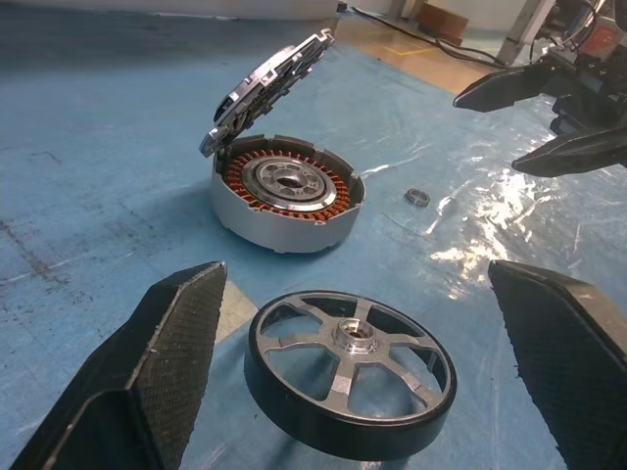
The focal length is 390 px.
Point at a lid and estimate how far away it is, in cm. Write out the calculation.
Location: (270, 80)
Endpoints: (200, 150), (324, 29)
Size in pixels = √((324 - 200)² + (150 - 29)²) = 173 px
Real size ≈ 8.9 cm
Distance from the camera = focal length × real size / size in pixels = 390 × 8.9 / 173 = 20.1 cm
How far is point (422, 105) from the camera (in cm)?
54.3
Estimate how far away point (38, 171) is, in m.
0.23
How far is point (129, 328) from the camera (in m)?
0.07
